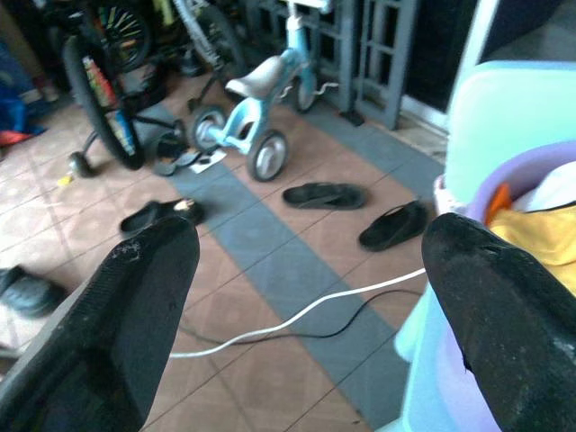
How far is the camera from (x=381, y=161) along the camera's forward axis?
3.844 feet

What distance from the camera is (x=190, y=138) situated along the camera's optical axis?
1199 millimetres

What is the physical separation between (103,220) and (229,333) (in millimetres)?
574

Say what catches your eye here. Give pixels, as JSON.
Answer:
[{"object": "white cable", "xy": [297, 316]}]

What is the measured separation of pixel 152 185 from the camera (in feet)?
3.988

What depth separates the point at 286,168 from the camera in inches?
47.47

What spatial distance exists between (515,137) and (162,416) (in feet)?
2.805

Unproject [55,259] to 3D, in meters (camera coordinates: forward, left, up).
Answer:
(1.076, 0.699, -0.136)

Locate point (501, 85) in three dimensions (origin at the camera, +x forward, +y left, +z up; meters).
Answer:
(0.379, -0.224, 0.136)

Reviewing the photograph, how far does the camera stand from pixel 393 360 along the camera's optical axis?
2.651 ft

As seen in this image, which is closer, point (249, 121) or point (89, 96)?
point (89, 96)

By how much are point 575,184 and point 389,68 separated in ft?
3.228

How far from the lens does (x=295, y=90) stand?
1.303 meters

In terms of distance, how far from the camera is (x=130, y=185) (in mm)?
1225

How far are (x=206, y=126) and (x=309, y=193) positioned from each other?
0.425 meters

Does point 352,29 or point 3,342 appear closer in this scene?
point 3,342

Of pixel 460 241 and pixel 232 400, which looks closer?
pixel 460 241

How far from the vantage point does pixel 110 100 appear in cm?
117.2
